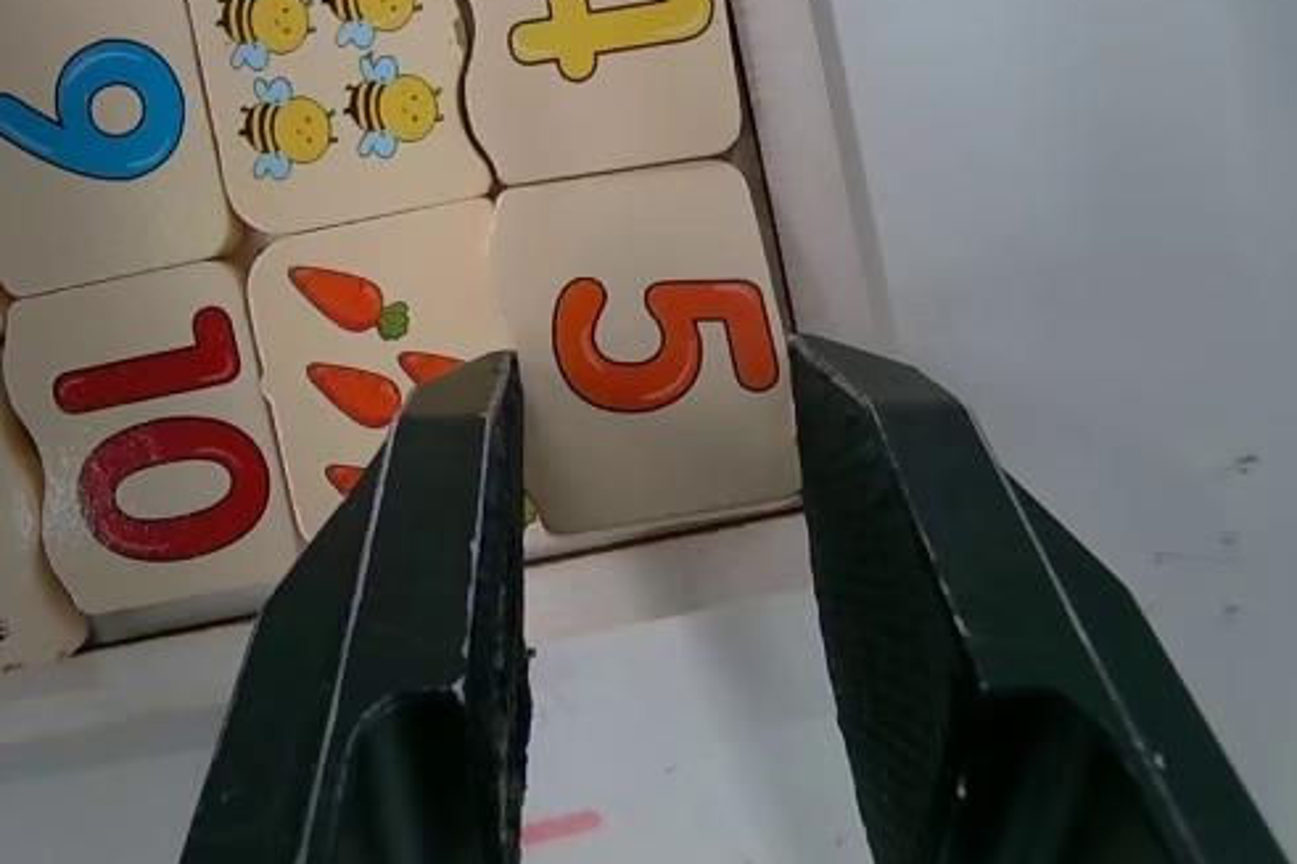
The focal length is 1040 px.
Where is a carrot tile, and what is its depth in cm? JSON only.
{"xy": [368, 360], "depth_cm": 11.0}
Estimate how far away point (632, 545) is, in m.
0.11
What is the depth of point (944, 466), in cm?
7.3
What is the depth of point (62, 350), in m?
0.11
